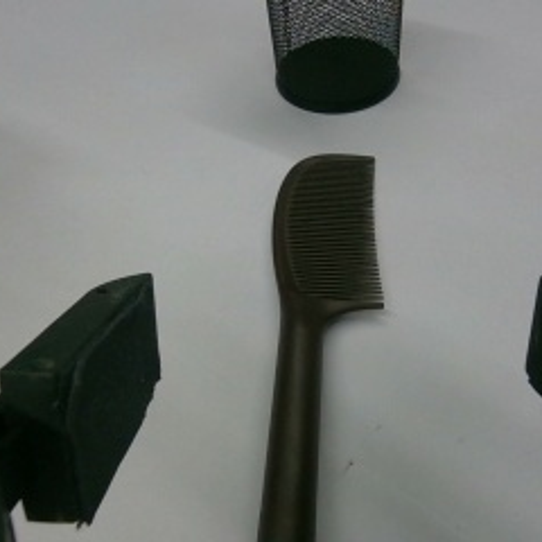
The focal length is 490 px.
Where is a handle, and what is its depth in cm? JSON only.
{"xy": [287, 504], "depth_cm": 16.4}
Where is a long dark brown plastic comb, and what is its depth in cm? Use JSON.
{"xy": [326, 247], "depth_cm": 23.8}
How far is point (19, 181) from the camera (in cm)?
29.4
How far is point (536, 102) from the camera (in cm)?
29.7
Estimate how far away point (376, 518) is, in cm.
17.0
